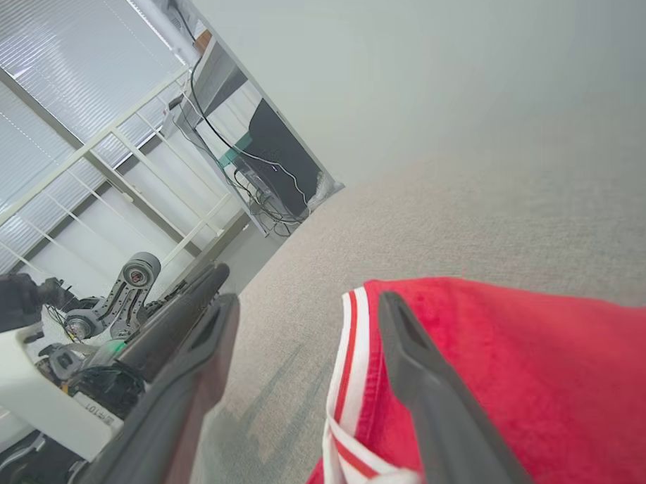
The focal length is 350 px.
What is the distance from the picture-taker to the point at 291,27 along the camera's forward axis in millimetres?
796

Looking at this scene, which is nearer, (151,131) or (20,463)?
(20,463)

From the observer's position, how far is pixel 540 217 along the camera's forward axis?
243 millimetres

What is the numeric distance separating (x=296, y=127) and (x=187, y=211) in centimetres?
172.0

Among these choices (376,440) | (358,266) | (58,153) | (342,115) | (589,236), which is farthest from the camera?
(58,153)

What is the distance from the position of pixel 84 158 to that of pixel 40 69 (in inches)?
22.03

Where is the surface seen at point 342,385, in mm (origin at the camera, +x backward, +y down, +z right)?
(-180, 77, 10)

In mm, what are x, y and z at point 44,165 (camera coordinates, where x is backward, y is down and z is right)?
(-2065, -479, -1729)

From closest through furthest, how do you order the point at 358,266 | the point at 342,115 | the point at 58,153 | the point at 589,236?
the point at 589,236 → the point at 358,266 → the point at 342,115 → the point at 58,153

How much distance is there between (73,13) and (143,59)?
0.446m

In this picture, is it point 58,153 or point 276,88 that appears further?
point 58,153

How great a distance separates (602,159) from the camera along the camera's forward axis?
25.0 cm

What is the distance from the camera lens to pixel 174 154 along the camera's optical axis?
2.449 metres

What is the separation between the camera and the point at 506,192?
296mm

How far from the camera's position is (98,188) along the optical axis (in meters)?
2.218

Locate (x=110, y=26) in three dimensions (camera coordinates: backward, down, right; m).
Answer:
(-2.207, -1.382, -1.357)

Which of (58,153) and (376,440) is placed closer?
(376,440)

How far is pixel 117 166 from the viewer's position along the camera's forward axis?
226.7 cm

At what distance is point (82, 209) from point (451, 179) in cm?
247.8

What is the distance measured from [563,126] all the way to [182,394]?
37.9 centimetres

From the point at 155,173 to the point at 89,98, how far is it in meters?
0.584

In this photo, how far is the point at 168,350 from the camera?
0.646ft

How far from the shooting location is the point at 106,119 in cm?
222.9
